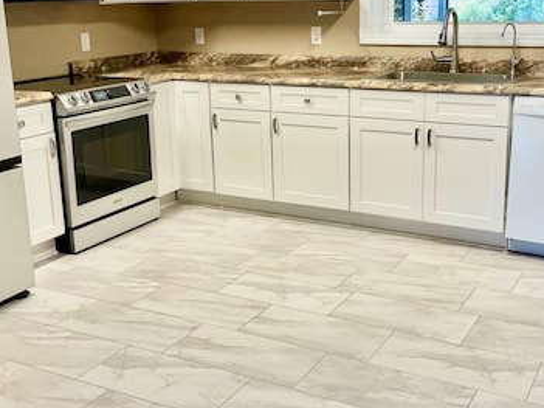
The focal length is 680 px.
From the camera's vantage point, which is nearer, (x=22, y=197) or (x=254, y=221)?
(x=22, y=197)

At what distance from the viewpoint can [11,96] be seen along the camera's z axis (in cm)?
322

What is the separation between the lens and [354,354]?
2817mm

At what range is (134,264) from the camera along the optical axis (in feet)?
12.6

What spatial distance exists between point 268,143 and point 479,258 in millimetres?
1499

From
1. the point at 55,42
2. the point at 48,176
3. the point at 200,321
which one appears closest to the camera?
the point at 200,321

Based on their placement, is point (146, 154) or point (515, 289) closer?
point (515, 289)

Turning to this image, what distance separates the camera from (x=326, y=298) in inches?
131

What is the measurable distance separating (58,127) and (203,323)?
1.44m

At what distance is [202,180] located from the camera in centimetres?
476

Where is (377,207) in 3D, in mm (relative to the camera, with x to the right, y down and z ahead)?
(640, 16, 4153)

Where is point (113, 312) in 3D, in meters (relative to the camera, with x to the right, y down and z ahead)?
(-0.74, 0.50, 3.26)

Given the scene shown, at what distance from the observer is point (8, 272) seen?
332 cm

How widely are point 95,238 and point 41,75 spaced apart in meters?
1.17

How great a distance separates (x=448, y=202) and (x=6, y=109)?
7.86 ft

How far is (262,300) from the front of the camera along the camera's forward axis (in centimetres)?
333

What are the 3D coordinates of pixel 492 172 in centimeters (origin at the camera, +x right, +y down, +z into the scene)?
(120, -17, 372)

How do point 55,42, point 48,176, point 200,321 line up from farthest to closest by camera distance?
point 55,42 → point 48,176 → point 200,321

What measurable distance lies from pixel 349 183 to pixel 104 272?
5.05 ft

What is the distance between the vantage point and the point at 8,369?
280 centimetres

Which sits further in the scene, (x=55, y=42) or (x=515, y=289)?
(x=55, y=42)

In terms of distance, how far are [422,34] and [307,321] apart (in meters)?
2.18

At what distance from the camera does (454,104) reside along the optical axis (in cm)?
373
